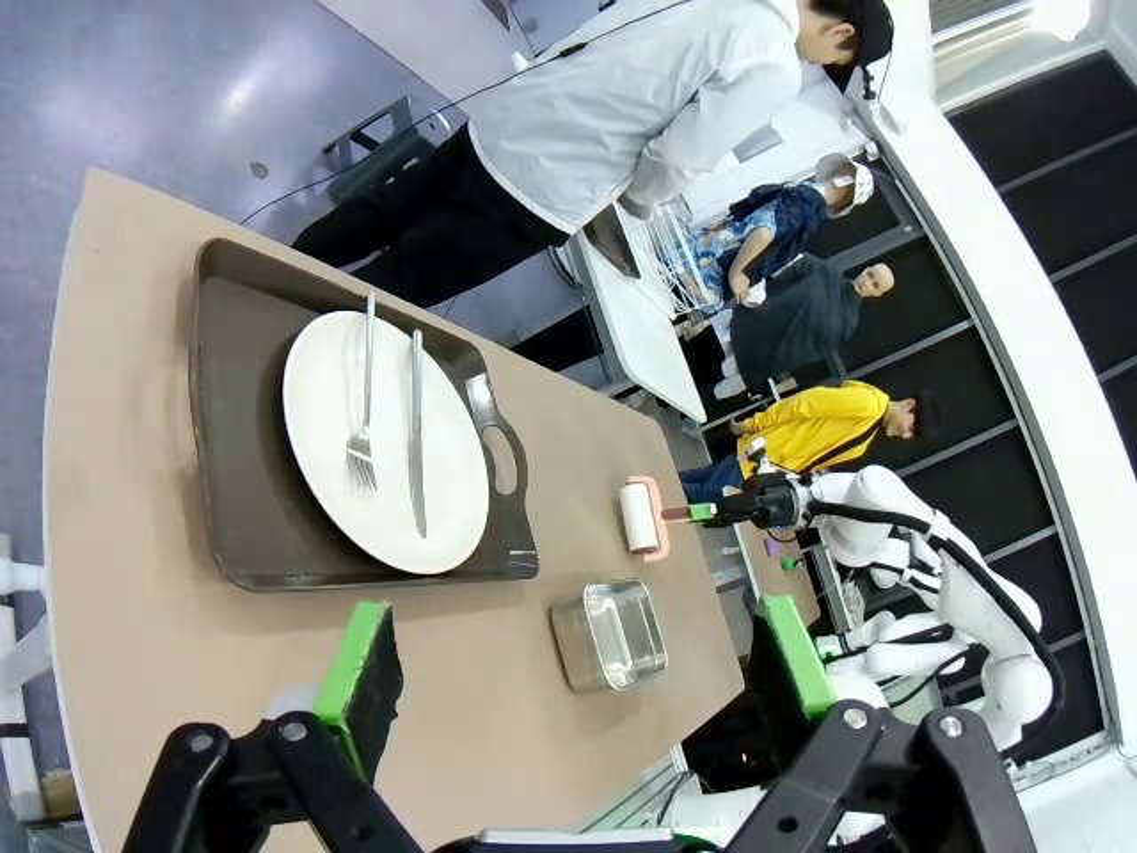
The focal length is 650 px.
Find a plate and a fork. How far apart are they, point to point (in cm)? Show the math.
Plate: pixel (325, 356), depth ≈ 52.9 cm
Fork: pixel (361, 466), depth ≈ 52.7 cm
Difference across the image ≈ 10.1 cm
Depth difference = 52.9 − 52.7 = 0.2 cm
Total distance = √(difference across the image² + depth difference²) = √(10.1² + 0.2²) = 10.1 cm
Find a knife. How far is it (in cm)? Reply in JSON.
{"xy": [416, 336], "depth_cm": 64.1}
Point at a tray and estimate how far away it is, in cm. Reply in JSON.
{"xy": [274, 541], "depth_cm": 43.4}
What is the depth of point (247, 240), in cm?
52.0
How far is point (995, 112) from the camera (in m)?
3.207
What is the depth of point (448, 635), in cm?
55.5
